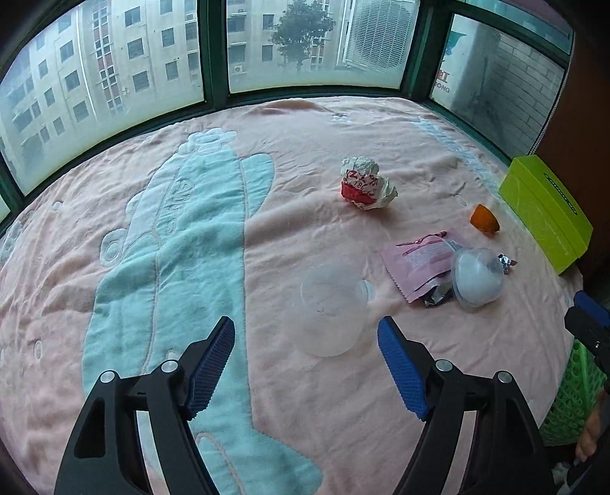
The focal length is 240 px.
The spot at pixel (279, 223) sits 23cm from the camera.
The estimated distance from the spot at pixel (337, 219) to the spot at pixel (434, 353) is 16cm.
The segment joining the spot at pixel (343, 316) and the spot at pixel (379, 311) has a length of 3cm.
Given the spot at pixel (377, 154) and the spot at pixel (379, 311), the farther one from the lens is the spot at pixel (377, 154).
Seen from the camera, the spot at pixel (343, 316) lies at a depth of 19cm.
